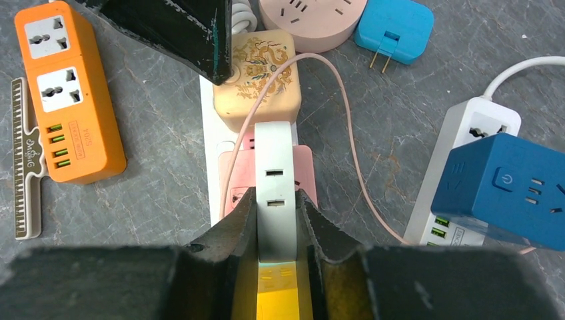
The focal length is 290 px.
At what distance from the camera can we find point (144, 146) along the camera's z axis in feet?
0.89

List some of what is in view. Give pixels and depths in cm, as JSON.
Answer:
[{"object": "pink plug", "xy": [234, 183], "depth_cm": 17.7}, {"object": "blue plug", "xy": [394, 29], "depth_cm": 26.4}, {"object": "flat white adapter", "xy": [273, 180], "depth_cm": 13.5}]

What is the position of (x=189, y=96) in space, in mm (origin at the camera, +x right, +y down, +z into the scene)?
(-88, -62, 275)

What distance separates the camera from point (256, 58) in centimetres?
18.6

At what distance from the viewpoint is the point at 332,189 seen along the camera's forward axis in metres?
0.27

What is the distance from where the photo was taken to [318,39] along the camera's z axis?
0.25m

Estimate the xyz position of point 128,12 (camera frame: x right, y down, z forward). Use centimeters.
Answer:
(-6.9, -6.7, 13.0)

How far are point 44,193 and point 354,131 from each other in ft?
0.97

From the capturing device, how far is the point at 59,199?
0.26 m

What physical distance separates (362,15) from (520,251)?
25.8 cm

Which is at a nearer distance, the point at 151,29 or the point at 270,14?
the point at 151,29

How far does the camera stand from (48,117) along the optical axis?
9.46 inches

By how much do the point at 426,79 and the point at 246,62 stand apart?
0.19m

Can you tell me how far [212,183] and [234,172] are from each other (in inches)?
2.58

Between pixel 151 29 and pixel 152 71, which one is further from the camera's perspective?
pixel 152 71

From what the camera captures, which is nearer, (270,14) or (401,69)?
(270,14)

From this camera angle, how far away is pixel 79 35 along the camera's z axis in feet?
0.83

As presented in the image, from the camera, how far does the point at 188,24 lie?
14.5 centimetres
